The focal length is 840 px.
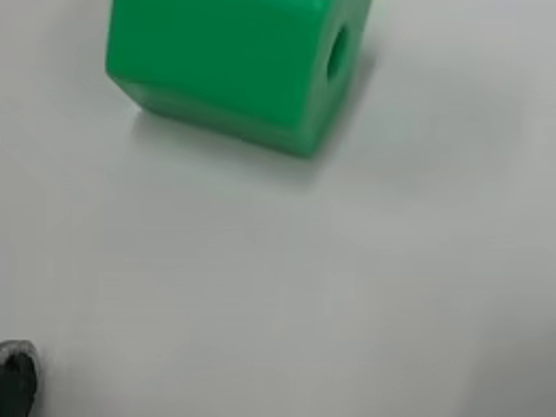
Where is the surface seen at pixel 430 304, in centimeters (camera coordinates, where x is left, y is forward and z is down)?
(-2.0, 10.9, 1.3)

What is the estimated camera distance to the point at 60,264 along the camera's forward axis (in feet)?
0.36

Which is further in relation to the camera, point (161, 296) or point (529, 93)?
point (529, 93)

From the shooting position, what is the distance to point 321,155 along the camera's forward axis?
124mm

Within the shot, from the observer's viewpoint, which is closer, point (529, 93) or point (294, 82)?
point (294, 82)

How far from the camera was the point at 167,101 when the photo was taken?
118mm

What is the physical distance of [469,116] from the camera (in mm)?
130

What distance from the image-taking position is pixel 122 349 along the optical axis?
0.10m

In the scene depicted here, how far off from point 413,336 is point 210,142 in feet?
0.14

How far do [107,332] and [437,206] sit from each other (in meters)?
0.05

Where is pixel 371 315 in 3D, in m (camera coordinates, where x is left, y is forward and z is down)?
(-0.012, 0.108, 0.014)

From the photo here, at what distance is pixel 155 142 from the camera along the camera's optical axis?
0.408 feet

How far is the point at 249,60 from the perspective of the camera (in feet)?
0.36

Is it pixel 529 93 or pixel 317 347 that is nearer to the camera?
pixel 317 347

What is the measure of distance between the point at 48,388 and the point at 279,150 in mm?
47

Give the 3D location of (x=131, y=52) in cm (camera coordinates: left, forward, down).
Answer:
(1.9, 11.2, -2.0)

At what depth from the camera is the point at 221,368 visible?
102mm

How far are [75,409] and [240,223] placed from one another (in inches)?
1.35

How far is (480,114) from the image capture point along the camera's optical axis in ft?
0.43

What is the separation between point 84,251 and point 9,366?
0.092 ft
